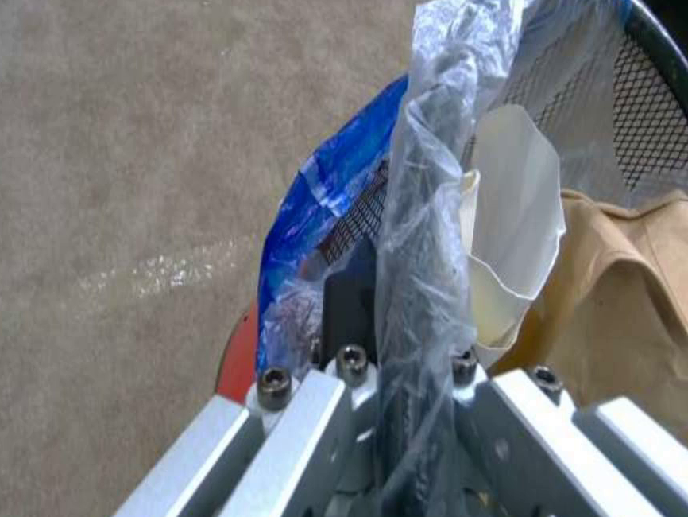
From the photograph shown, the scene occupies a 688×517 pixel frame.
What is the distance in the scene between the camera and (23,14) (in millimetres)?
595

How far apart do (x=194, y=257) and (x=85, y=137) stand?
0.685 feet

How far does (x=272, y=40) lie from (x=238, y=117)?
0.607 feet

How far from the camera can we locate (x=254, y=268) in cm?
54.2

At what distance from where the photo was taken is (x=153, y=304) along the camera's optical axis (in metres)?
0.476

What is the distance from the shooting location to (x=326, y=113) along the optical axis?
72.4 cm

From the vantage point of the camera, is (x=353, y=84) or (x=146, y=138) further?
(x=353, y=84)

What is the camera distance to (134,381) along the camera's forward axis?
433 mm

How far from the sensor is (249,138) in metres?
0.640

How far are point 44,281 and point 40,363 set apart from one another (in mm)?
78

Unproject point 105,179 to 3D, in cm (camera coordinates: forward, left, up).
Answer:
(52.6, 32.7, 8.2)

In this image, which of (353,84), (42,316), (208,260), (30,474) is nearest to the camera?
(30,474)

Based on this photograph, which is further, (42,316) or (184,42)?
(184,42)

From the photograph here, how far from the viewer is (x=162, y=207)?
0.537 meters

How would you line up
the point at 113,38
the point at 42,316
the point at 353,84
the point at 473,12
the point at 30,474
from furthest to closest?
1. the point at 353,84
2. the point at 113,38
3. the point at 42,316
4. the point at 30,474
5. the point at 473,12

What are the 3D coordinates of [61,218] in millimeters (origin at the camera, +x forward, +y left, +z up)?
(484, 358, 38)

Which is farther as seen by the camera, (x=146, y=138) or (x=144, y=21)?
(x=144, y=21)

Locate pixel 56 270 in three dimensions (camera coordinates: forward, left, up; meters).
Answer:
(0.457, 0.344, -0.010)

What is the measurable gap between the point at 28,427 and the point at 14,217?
0.203 metres

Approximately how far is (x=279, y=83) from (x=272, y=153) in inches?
5.29

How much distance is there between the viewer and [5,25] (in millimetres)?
576

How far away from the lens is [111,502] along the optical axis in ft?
1.247

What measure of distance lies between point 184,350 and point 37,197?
24.3 centimetres
